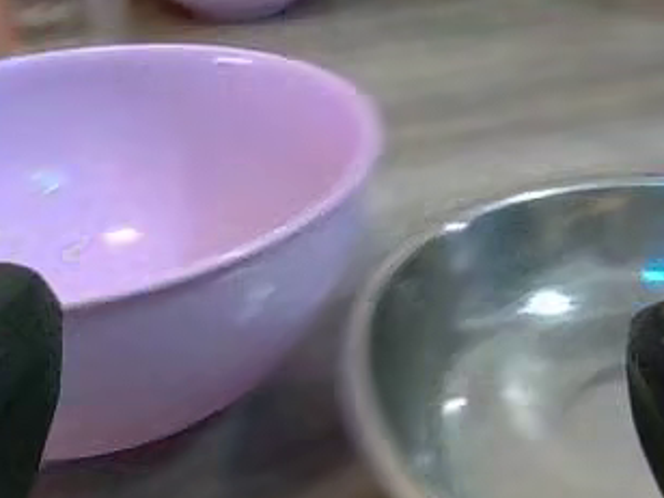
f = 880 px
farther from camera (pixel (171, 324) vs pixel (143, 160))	pixel (143, 160)
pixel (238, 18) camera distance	20.0 inches
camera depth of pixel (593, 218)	8.8 inches
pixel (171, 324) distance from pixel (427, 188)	7.0 inches
